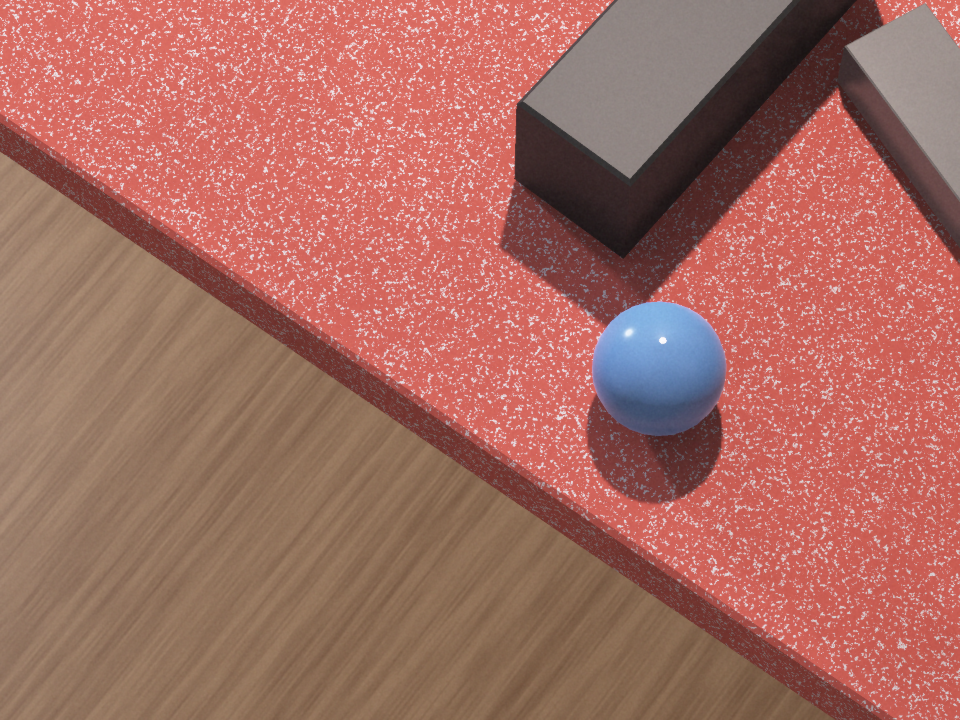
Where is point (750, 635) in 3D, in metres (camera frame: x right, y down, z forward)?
(0.086, 0.087, 1.031)

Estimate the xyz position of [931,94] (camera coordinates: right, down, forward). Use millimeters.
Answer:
(149, -88, 1077)

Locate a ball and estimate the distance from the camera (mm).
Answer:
(659, 368), 1018 mm

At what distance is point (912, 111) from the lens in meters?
1.07

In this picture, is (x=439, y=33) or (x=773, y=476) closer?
(x=773, y=476)

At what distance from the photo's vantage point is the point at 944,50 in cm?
108.4

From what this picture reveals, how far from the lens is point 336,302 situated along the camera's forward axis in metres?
1.07

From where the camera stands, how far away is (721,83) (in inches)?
41.14

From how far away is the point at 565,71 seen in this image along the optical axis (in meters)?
1.05

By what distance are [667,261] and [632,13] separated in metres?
0.08

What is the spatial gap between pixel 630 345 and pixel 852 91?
0.14 meters

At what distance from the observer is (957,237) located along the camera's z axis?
1.08m

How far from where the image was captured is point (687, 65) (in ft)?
3.43

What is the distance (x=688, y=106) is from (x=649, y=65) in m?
0.02

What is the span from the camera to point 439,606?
6.596ft
